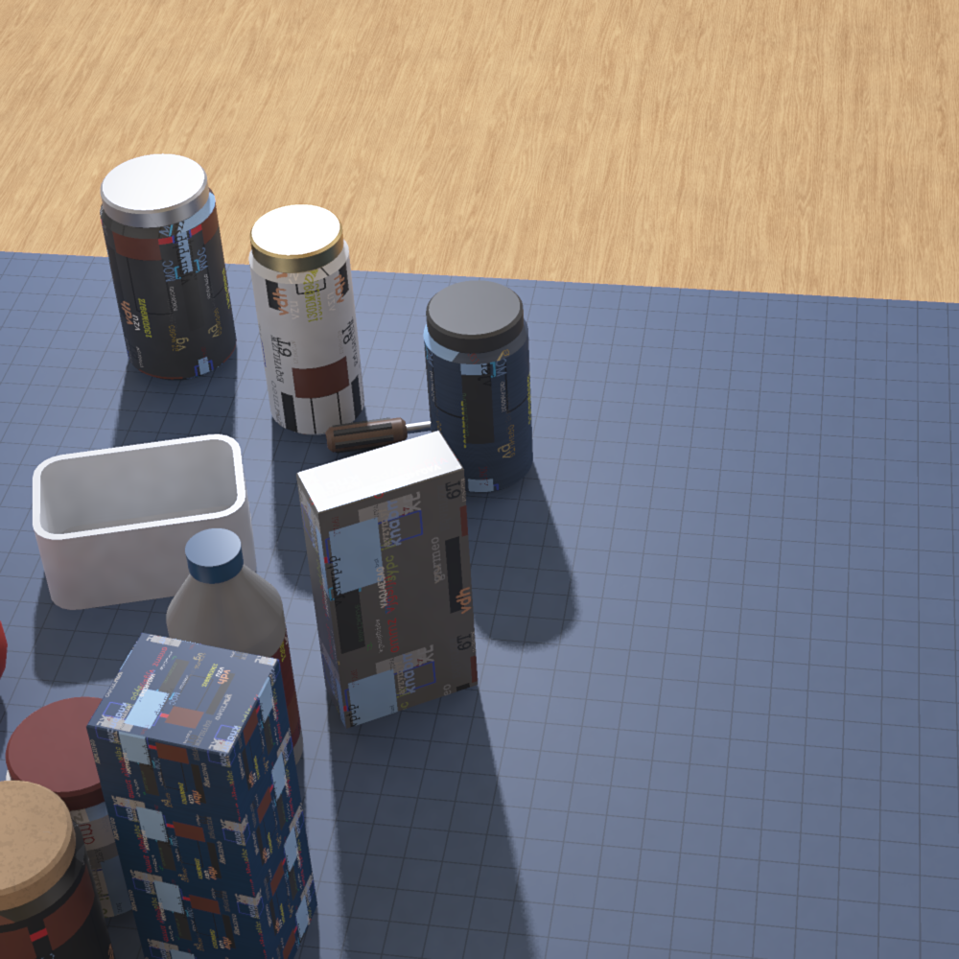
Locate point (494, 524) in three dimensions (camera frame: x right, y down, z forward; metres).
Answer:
(0.010, 0.029, 1.354)

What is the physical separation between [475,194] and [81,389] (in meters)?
1.503

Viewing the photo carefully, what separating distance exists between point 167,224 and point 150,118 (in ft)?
5.848

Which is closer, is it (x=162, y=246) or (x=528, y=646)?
(x=528, y=646)

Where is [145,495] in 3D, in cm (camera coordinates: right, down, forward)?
(-22.0, 1.0, 135.9)

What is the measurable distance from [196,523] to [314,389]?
0.160 m

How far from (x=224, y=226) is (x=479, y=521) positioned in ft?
5.300

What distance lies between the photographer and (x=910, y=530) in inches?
52.39

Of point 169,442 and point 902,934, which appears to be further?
point 169,442

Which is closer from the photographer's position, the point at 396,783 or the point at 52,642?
the point at 396,783

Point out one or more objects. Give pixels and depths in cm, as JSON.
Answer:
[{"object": "bin", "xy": [132, 500], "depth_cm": 136.0}, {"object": "jar", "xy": [306, 318], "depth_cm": 135.8}]

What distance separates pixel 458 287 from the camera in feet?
4.357

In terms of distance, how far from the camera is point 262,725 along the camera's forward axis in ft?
3.255

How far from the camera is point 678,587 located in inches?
51.23

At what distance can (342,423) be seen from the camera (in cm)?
142.5

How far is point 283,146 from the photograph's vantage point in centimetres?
303.9

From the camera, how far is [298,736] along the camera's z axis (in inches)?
47.21

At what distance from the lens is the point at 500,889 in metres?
1.130
